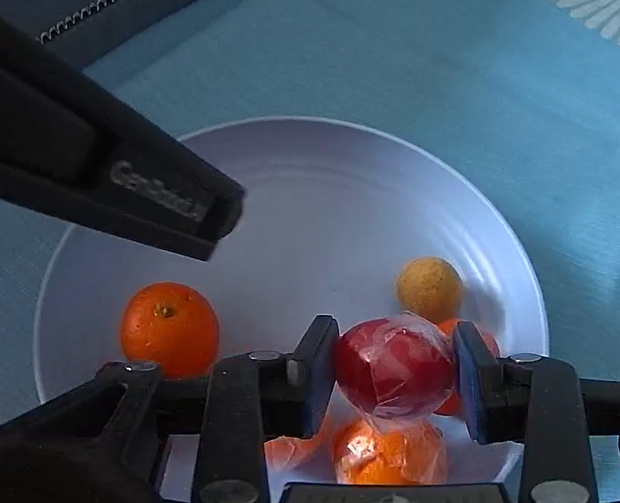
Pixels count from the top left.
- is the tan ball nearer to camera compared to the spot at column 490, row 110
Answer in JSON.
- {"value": true}
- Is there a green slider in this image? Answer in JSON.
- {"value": false}
